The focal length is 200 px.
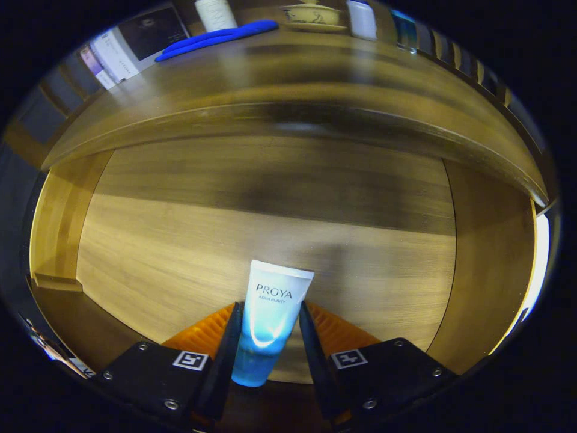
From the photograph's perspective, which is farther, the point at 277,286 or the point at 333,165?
the point at 333,165

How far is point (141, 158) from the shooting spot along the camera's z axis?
203mm

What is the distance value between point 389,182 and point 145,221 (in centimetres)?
25.4

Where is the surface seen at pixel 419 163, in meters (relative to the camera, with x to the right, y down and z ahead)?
(0.143, -0.066, 0.171)

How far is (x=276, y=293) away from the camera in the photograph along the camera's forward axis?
0.126 m

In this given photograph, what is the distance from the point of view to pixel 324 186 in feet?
0.558

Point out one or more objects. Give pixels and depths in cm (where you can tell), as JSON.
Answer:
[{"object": "blue cloth", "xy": [218, 39]}, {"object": "saucer", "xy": [314, 28]}, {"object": "open drawer", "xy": [239, 228], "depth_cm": 16.4}, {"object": "white bottle", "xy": [215, 13]}]

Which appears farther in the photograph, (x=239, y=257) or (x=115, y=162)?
(x=115, y=162)

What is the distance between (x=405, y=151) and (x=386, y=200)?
77 millimetres

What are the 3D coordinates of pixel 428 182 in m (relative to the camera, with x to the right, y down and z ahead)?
(0.147, -0.042, 0.164)

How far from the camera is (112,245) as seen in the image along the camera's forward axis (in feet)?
0.548

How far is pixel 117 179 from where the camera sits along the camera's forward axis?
0.198 meters

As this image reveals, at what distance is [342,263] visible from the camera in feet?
0.490

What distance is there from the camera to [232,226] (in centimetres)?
16.5

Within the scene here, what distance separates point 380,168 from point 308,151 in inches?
2.90

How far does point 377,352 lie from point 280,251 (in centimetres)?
11.3

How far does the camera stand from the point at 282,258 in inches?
6.06

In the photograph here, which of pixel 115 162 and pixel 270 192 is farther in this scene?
pixel 115 162
